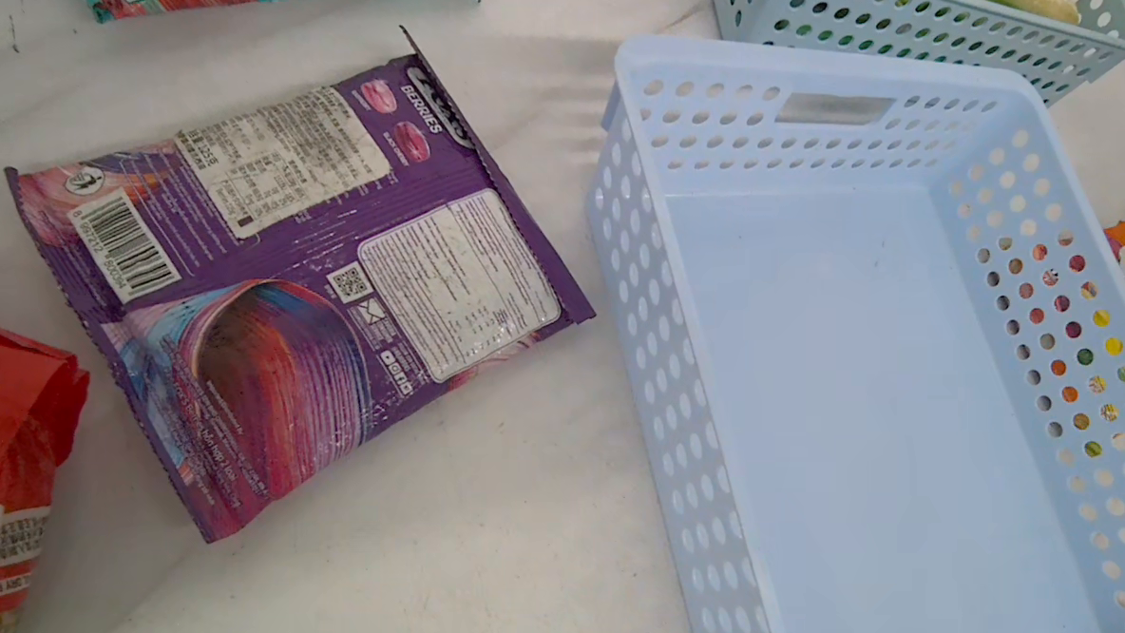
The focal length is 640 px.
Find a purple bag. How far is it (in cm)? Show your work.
Location: (303, 261)
Edges: (221, 123), (397, 420)
Size in pixels = √((397 − 221)² + (420 − 123)²) = 345 px
Actual size ≈ 12.3 cm
Depth = focal length × actual size ÷ size in pixels = 640 × 12.3 ÷ 345 = 22.8 cm
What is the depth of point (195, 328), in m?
0.207
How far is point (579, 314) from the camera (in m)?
0.268
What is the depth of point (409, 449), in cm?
24.3
